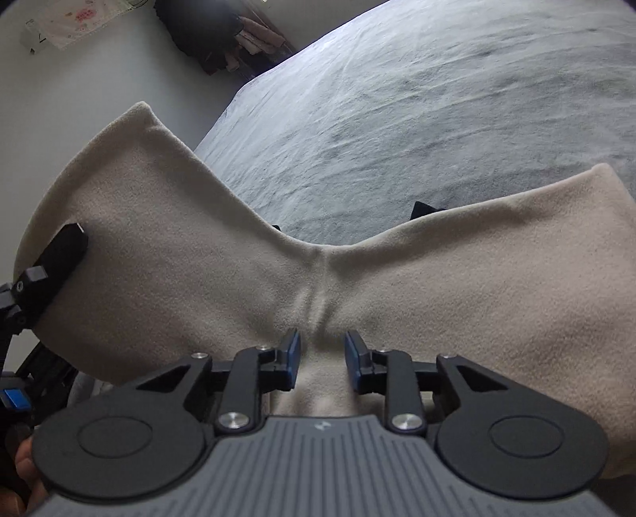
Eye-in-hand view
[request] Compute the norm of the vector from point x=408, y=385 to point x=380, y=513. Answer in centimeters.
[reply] about 4.2 centimeters
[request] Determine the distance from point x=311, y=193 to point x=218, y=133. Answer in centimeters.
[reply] about 107.2 centimeters
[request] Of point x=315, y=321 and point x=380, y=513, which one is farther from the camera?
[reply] point x=315, y=321
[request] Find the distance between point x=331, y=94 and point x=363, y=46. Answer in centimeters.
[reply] about 26.7 centimeters
